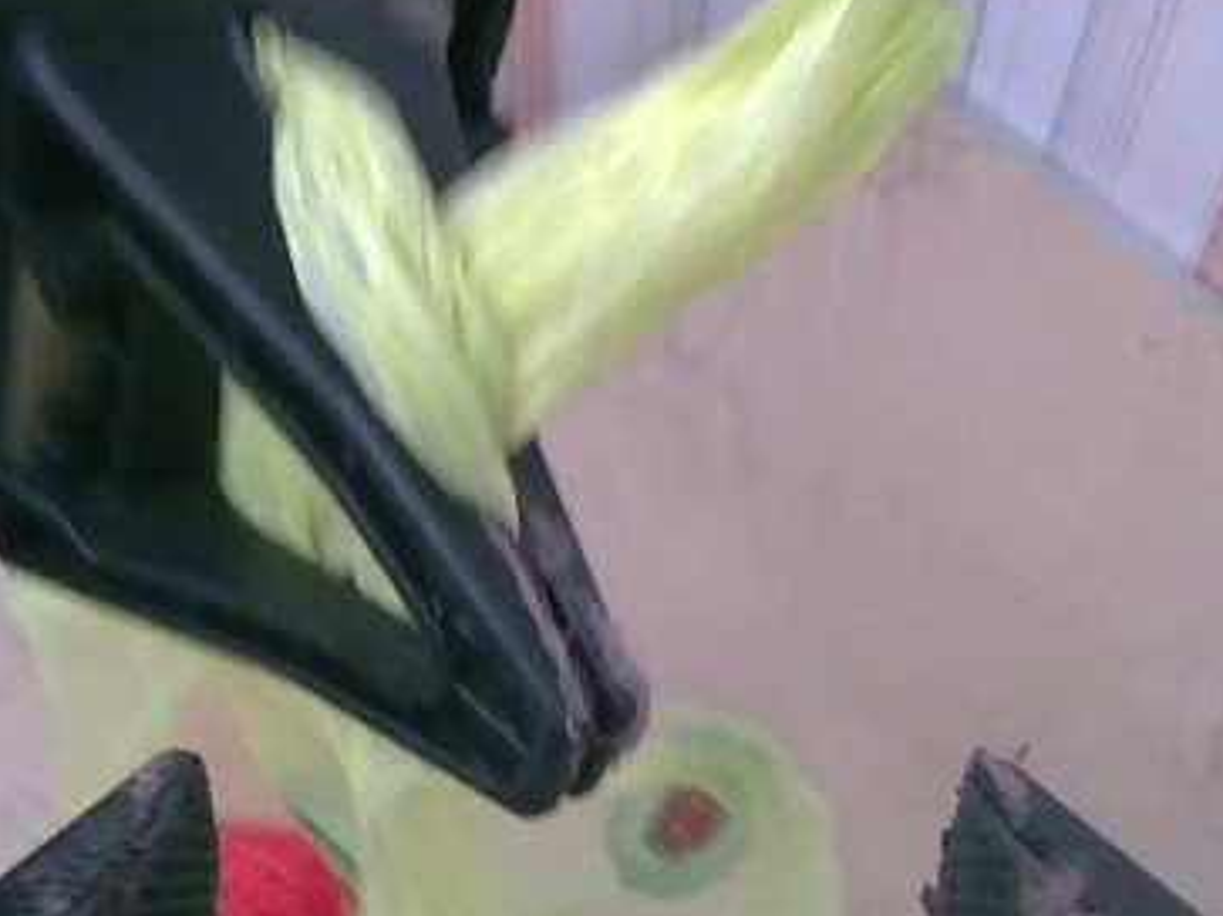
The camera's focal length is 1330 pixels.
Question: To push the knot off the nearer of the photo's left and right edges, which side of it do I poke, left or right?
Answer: right

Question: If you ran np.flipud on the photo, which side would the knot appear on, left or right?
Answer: left

